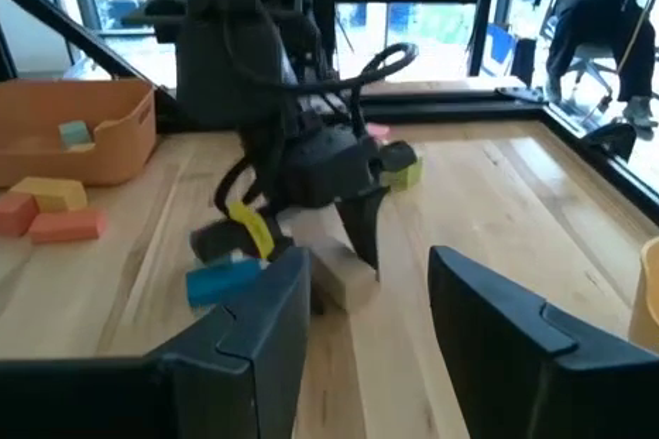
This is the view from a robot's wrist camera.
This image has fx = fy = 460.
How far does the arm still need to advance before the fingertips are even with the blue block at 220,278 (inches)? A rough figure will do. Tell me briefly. 9 inches ahead.
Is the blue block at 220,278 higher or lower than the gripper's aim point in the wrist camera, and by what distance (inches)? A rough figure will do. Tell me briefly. Target offset 6 inches down.
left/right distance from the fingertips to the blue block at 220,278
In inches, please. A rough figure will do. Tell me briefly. Looks like 4 inches left.
